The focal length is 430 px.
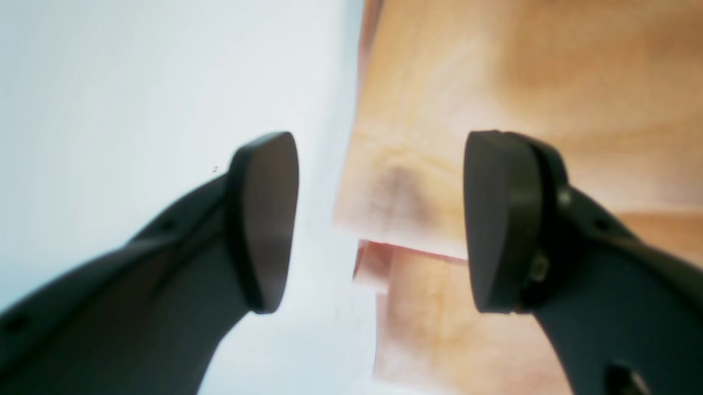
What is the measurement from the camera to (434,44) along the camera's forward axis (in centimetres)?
16.2

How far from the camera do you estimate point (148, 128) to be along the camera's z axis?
208 millimetres

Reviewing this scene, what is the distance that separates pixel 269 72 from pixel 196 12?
0.049m

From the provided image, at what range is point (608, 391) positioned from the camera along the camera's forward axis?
2.76 inches

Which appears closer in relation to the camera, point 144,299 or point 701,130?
point 144,299

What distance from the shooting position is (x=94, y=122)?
0.218 metres

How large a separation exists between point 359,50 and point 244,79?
2.15 inches

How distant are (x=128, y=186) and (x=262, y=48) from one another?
3.62 inches

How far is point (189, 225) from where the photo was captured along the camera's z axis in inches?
3.19

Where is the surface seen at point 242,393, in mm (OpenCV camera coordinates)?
(-46, 83, 189)

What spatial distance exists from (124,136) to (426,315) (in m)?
0.164

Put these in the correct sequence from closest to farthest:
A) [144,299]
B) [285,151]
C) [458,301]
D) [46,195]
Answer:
[144,299] < [285,151] < [458,301] < [46,195]

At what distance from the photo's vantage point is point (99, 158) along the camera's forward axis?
0.217 m

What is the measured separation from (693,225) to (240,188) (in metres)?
0.151

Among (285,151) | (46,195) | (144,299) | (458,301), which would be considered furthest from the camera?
(46,195)

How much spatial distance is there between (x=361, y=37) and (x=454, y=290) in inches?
4.26

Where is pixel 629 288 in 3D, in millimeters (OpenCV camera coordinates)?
(44, 15, 64)

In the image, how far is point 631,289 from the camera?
0.063m

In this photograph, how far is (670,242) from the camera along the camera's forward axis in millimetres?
139

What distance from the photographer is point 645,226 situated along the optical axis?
142 millimetres

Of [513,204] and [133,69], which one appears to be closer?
[513,204]

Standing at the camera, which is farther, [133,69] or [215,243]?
[133,69]

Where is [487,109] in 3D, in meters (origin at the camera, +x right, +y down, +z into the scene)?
(0.052, -0.034, 0.158)
